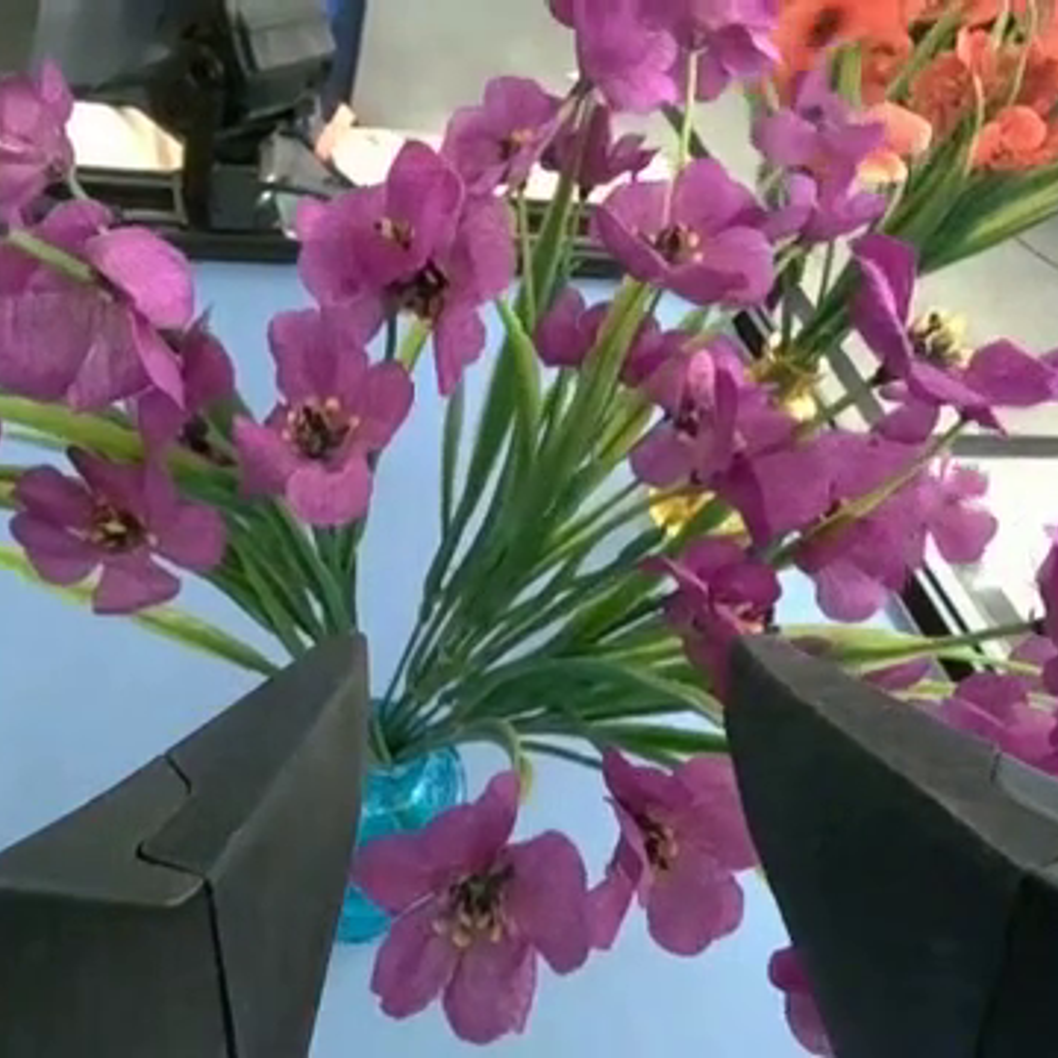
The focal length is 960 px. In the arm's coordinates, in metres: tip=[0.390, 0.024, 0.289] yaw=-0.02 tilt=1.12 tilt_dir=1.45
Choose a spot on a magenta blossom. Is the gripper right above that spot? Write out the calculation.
Magenta blossom: at (480, 894)
Going straight down, the gripper lands at: (520, 787)
Offset right in the image ≈ -0.002 m
Offset up in the image ≈ -0.008 m
Image right, in the arm's axes = (cos(yaw), sin(yaw)) = (cos(-0.02), sin(-0.02)) = (1.000, -0.020)
Image up, in the arm's axes = (-sin(yaw), cos(yaw)) = (0.020, 1.000)
Move = offset right × image right + offset up × image up = -0.002 × (1.000, -0.020) + (-0.008) × (0.020, 1.000) = (-0.002, -0.008) m
Target = tip + move = (0.390, 0.024) + (-0.002, -0.008) = (0.388, 0.016) m
Distance to move = √((-0.002)² + (-0.008)²) = 0.008 m
Lined up (within 0.02 m)? 0.008 < 0.02, so yes
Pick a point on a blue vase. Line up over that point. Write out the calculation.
Blue vase: at (409, 792)
Going straight down, the gripper lands at: (520, 787)
Offset right in the image ≈ 0.006 m (as if seen from straight overhead; perspective puts the point's pixel left of the landing spot)
Offset up in the image ≈ 0.088 m
Image right, in the arm's axes = (cos(yaw), sin(yaw)) = (cos(-0.02), sin(-0.02)) = (1.000, -0.020)
Image up, in the arm's axes = (-sin(yaw), cos(yaw)) = (0.020, 1.000)
Move = offset right × image right + offset up × image up = 0.006 × (1.000, -0.020) + 0.088 × (0.020, 1.000) = (0.008, 0.088) m
Target = tip + move = (0.390, 0.024) + (0.008, 0.088) = (0.398, 0.112) m
Distance to move = √(0.008² + 0.088²) = 0.088 m
Lined up before the move (within 0.02 m)? 0.088 ≥ 0.02, so no
